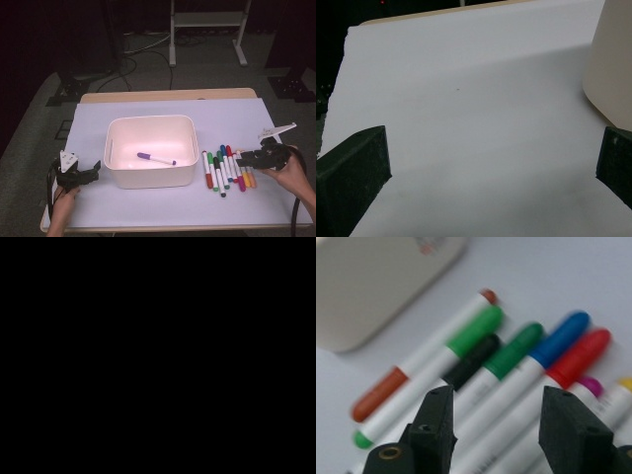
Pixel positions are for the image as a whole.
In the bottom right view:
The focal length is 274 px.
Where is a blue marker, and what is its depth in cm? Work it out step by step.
Pixel: (544, 349)
Edges: (458, 439), (587, 314)
Span in the image = sqrt((587 - 458)**2 + (439 - 314)**2) = 180 px
Physical span ~ 10.9 cm
Depth = focal length * physical span / span in the image = 274 * 10.9 / 180 = 16.6 cm
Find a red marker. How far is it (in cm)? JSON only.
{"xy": [555, 378], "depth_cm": 15.7}
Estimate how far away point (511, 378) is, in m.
0.16
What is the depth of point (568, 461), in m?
0.08
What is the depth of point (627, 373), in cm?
16.1
